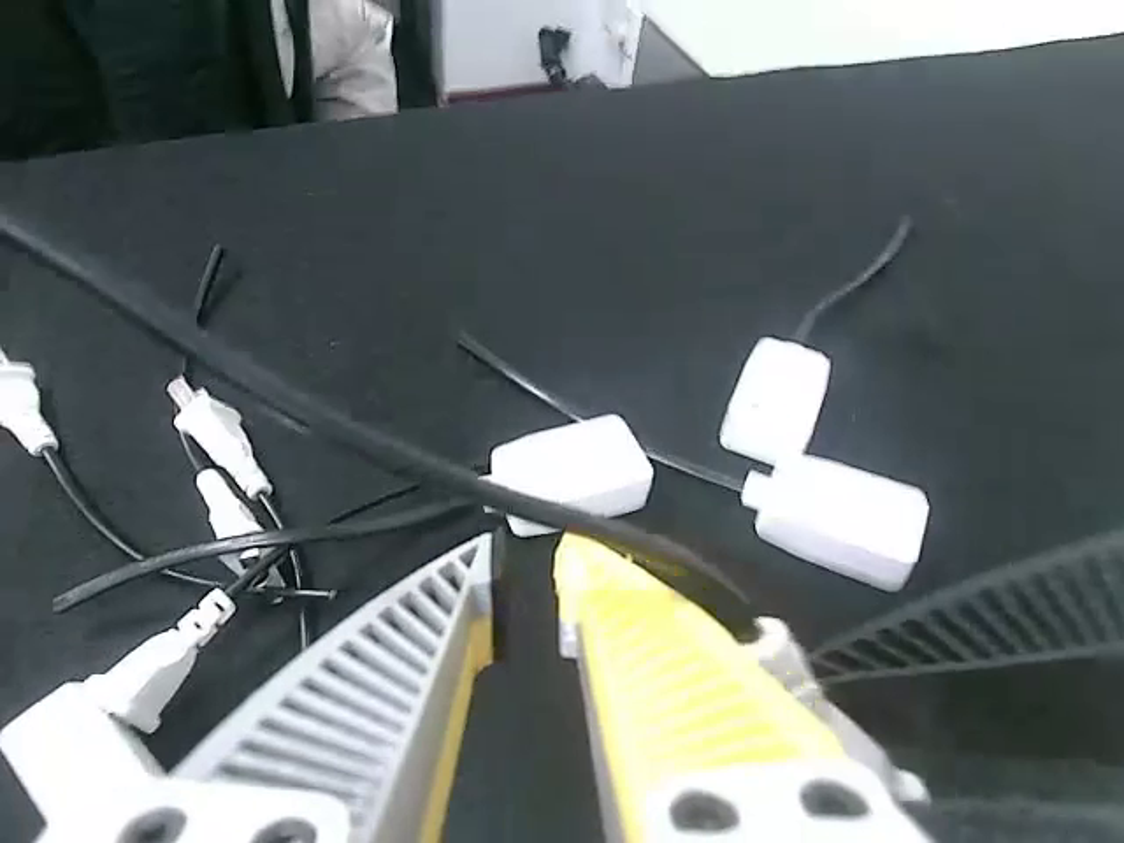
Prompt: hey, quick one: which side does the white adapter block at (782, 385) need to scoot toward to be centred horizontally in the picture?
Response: Left

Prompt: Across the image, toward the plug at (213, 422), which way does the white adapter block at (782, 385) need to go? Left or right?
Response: Left

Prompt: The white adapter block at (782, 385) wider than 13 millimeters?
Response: Yes

